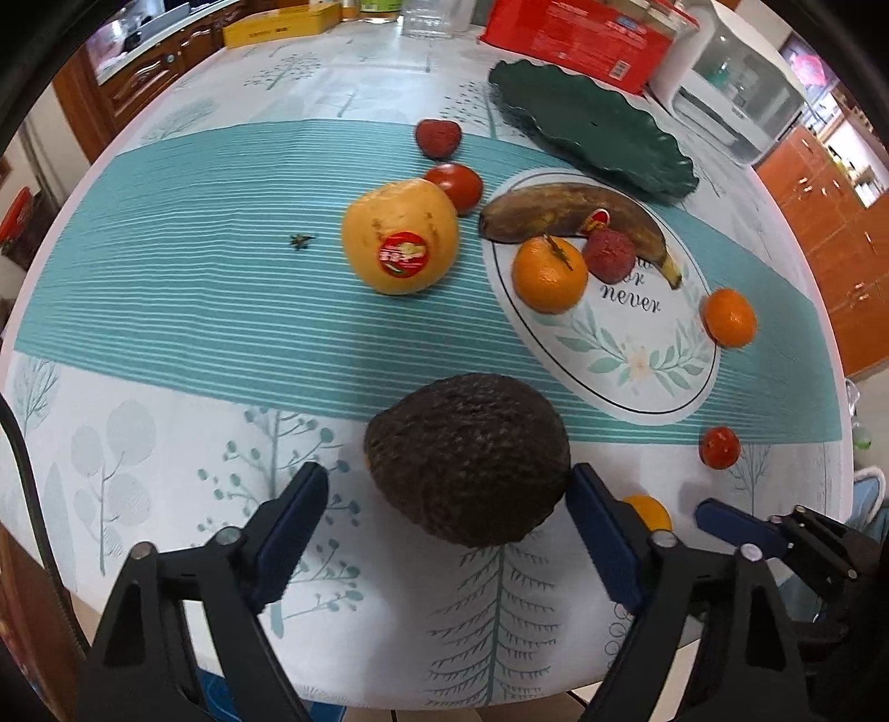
**Question:** With pixel x growing to the right, is the x of the orange located at (550,274) minus the x of the stickered yellow fruit located at (399,231) negative or positive?
**Answer:** positive

**Question:** If you read the image row by row starting at the bottom edge, which of the stickered yellow fruit located at (399,231) or the dark avocado comes up first?
**Answer:** the dark avocado

**Question:** If the screen darkens row by row starting at the top, which of the orange located at (550,274) or the dark avocado goes dark first?
**Answer:** the orange

